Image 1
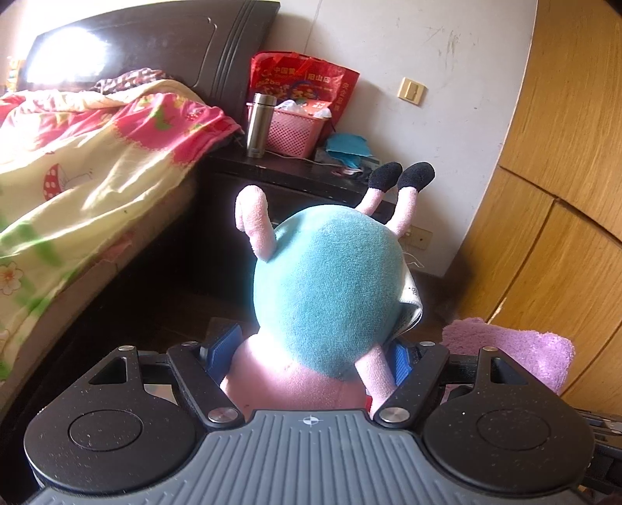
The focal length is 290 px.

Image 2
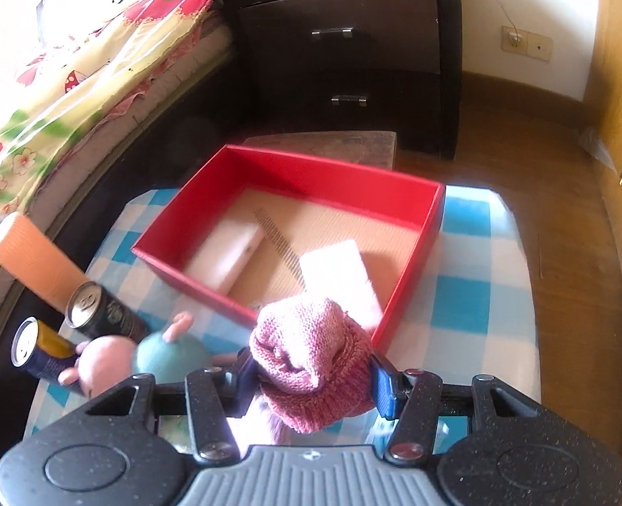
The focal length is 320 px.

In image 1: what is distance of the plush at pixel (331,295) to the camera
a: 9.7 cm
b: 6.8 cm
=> a
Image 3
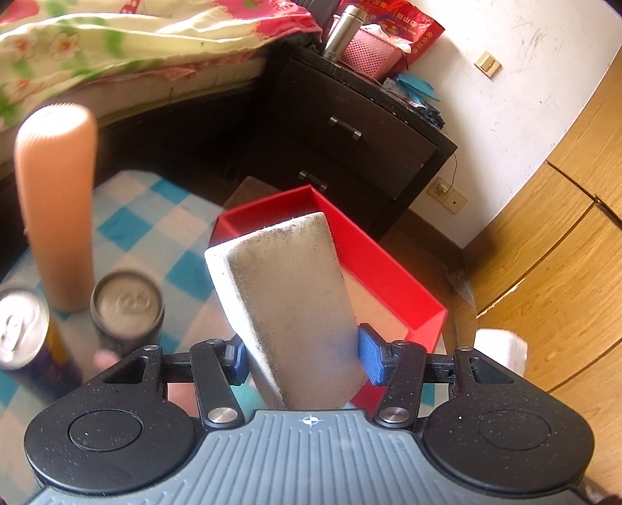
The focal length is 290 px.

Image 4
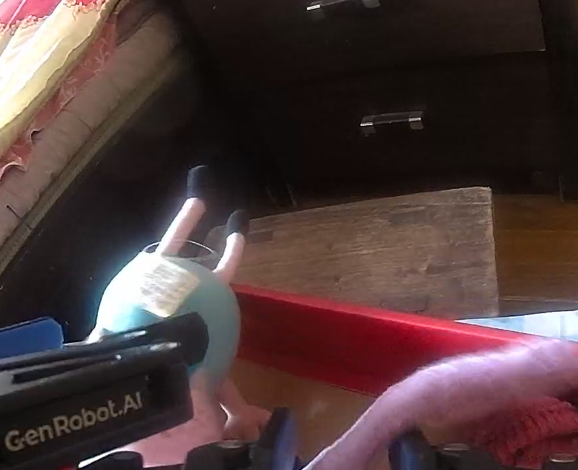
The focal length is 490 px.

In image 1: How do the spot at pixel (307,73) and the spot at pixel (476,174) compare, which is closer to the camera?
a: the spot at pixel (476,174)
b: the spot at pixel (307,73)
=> b
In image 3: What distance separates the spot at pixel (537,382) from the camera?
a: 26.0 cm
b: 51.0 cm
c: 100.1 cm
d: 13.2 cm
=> b
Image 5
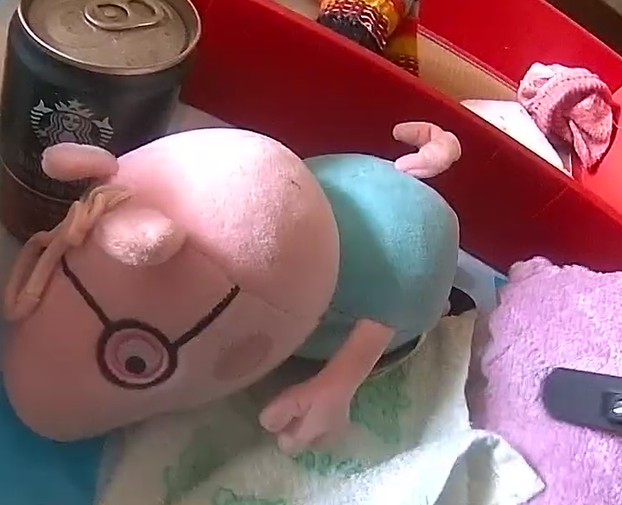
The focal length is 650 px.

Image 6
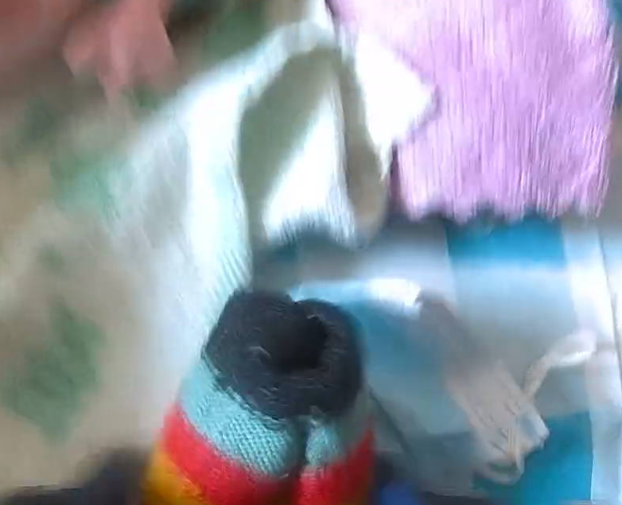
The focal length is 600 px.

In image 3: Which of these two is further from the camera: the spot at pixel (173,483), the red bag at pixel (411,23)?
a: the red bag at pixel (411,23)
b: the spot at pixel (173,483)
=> a
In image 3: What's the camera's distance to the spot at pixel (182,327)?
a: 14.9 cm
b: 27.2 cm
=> b
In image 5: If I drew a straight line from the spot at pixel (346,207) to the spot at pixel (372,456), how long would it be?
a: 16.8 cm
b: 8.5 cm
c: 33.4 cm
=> b
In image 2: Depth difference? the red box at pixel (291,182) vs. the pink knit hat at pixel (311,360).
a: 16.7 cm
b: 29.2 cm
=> b
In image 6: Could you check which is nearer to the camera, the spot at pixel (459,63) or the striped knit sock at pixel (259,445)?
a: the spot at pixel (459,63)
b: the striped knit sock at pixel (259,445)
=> b
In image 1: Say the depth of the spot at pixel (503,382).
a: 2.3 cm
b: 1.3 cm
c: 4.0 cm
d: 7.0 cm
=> d
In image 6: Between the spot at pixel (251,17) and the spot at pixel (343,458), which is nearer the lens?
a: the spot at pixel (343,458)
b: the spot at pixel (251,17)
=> a
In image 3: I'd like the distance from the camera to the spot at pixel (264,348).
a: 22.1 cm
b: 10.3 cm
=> b
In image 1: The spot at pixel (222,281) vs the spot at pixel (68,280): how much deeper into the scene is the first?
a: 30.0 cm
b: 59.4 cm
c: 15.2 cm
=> b
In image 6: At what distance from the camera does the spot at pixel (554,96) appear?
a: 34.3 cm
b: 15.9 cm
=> b
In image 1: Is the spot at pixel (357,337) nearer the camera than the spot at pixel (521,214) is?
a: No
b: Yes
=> b
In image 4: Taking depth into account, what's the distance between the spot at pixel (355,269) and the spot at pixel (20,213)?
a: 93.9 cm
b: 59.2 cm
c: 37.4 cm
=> c
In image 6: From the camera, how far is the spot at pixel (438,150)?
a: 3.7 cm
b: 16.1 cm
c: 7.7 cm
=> b
